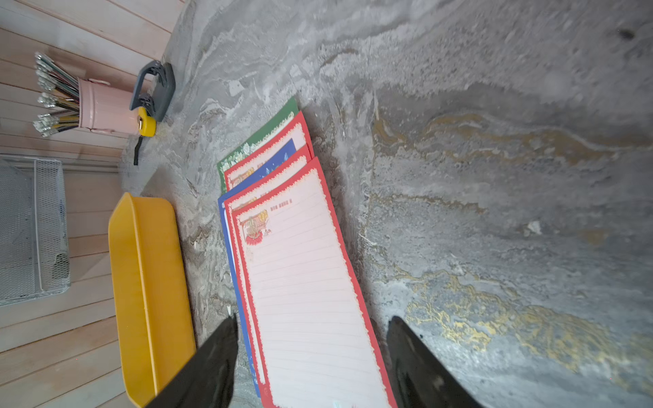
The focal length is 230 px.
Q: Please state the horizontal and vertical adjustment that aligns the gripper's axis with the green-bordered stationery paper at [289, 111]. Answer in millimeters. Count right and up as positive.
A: -27, 60
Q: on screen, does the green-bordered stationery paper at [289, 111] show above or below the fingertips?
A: above
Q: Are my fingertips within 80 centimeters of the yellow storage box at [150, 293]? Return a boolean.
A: true
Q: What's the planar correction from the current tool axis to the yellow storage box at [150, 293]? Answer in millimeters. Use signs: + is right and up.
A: -260, -197
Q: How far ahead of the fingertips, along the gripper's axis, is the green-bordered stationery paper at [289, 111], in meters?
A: 0.188
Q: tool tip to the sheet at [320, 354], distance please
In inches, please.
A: 6.2
